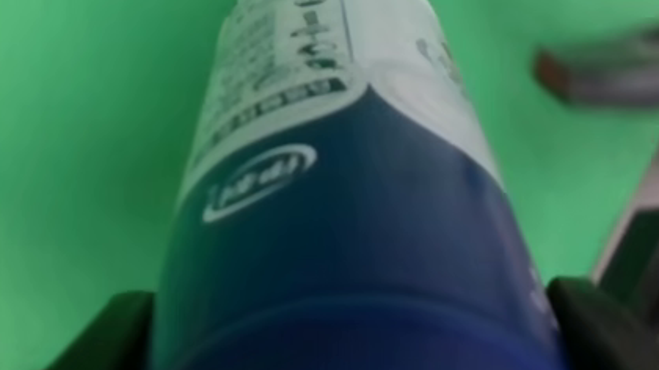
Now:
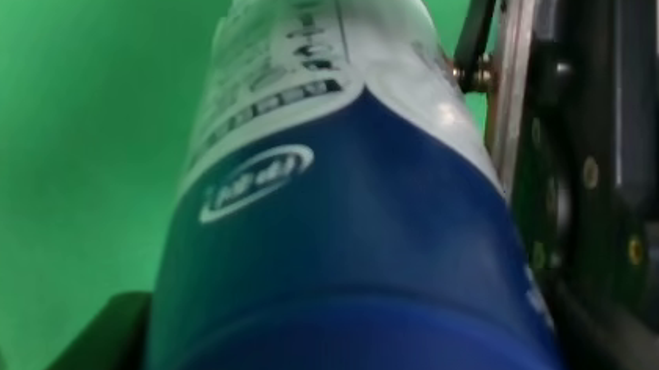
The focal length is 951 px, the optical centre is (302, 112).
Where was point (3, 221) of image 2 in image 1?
[141, 256]
